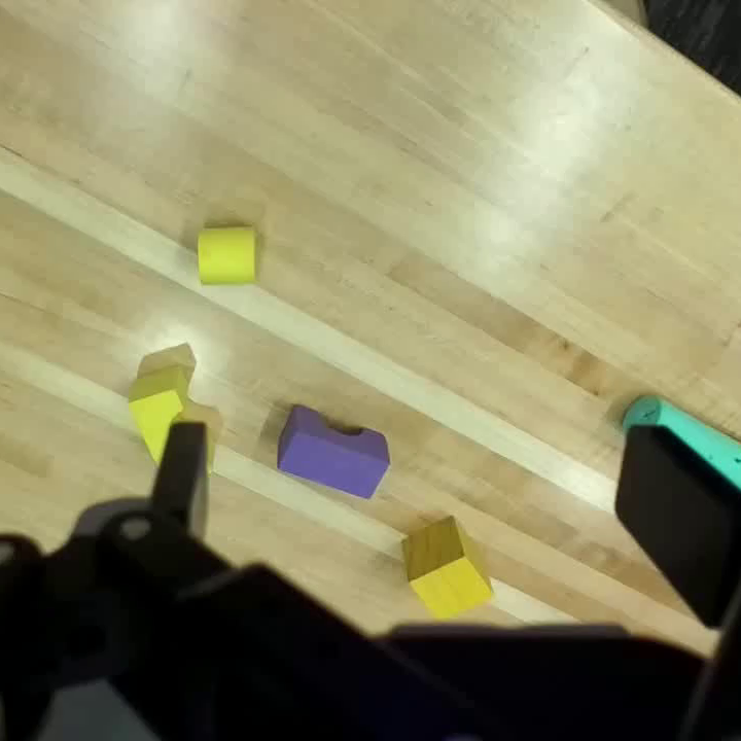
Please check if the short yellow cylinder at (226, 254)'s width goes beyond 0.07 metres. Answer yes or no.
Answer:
No.
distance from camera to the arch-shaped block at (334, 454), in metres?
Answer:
0.549 metres.
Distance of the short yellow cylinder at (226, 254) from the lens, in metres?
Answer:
0.480 metres.
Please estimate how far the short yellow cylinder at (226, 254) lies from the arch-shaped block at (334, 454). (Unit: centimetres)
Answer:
16.9 centimetres.
